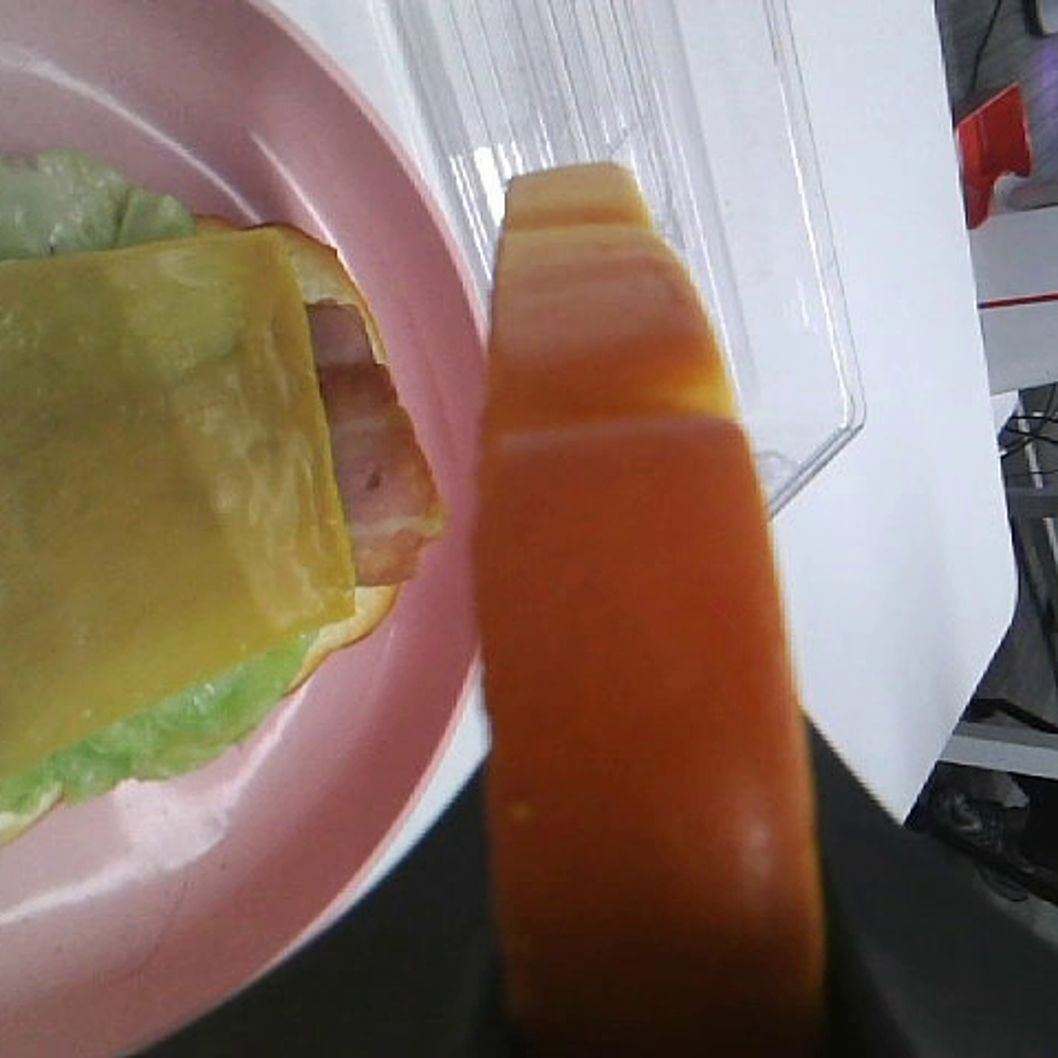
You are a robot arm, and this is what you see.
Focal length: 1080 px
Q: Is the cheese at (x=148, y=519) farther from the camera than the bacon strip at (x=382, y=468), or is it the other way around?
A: bacon strip
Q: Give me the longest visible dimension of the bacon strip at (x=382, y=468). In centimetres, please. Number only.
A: 6.3
